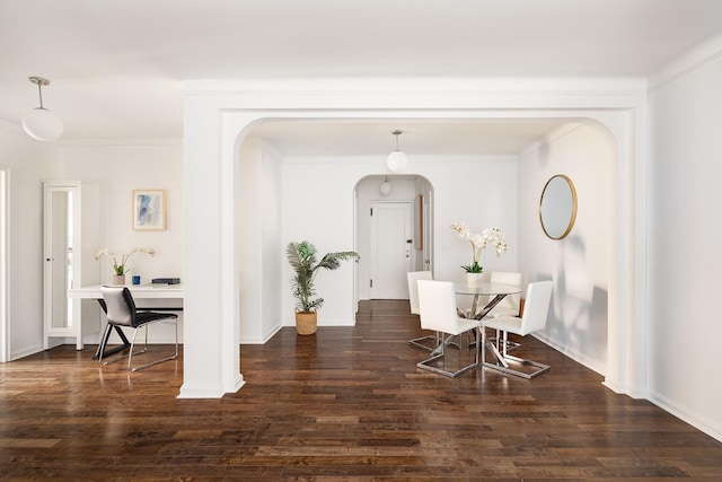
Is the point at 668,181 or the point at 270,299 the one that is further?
the point at 270,299

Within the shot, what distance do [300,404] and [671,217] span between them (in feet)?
9.98

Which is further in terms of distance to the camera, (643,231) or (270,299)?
(270,299)

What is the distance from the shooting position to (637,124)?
10.7 ft

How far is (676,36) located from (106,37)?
3508 millimetres

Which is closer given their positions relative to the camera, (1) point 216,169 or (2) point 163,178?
(1) point 216,169

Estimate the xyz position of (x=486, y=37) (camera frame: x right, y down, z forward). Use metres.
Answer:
(0.78, -1.26, 2.56)

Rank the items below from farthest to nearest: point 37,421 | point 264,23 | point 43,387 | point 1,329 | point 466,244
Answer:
point 466,244 > point 1,329 > point 43,387 > point 37,421 > point 264,23

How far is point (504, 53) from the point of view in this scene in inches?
110

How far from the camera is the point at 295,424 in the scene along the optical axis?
277 cm

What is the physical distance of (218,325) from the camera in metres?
3.29

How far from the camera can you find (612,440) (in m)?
2.56

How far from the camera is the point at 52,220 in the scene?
15.5 feet

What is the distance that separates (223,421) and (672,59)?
397cm

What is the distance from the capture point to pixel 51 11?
2254mm

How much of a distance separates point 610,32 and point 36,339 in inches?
239

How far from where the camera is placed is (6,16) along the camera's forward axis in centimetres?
229

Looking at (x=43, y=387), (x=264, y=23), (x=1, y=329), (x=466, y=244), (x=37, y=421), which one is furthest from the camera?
(x=466, y=244)

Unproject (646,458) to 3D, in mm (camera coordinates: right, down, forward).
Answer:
(1619, 1233, 2348)

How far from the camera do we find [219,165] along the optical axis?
3311mm

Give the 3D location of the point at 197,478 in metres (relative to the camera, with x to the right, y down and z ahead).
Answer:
(-0.85, 1.24, 2.17)

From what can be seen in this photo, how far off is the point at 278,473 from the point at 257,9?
8.18 feet

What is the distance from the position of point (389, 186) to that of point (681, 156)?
559cm
